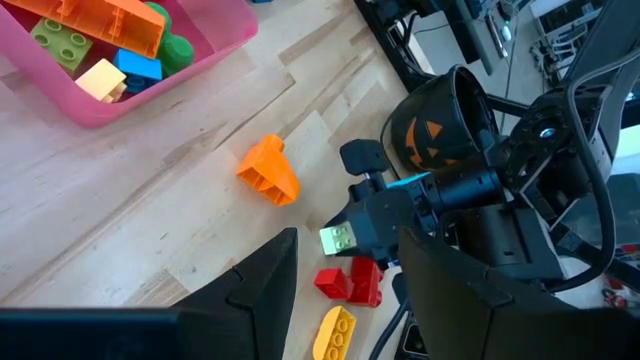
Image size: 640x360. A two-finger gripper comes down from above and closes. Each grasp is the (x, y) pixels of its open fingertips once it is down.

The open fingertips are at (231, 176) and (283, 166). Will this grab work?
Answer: Yes

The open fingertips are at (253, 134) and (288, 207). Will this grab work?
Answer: Yes

